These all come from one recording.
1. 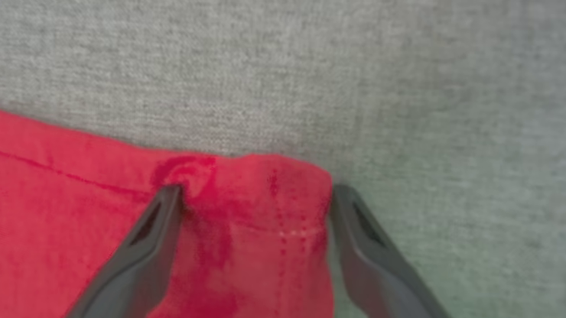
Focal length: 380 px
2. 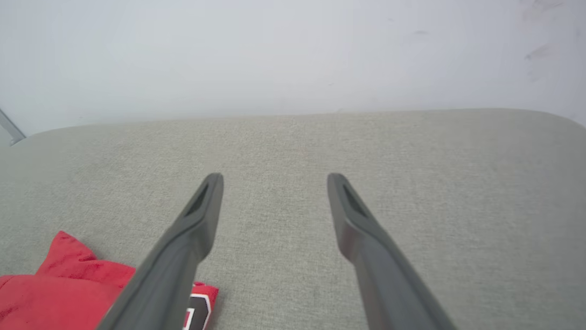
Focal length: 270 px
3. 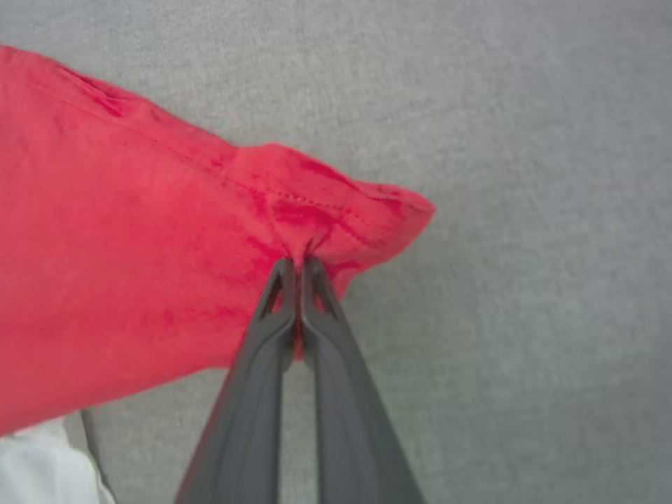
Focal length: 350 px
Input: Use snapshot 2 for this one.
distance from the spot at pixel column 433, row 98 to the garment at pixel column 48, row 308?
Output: Looks like 65.9 cm.
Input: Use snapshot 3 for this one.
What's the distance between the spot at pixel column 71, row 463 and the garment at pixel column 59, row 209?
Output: approx 11.9 cm
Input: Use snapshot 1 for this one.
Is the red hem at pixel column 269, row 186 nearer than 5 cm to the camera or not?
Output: No
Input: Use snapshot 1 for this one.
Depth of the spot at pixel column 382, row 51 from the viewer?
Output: 9.6 cm or so.
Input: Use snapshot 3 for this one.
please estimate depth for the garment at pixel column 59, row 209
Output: I'd say 15.5 cm.
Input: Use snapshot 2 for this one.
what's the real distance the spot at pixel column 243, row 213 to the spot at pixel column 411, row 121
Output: Approximately 27.9 cm.
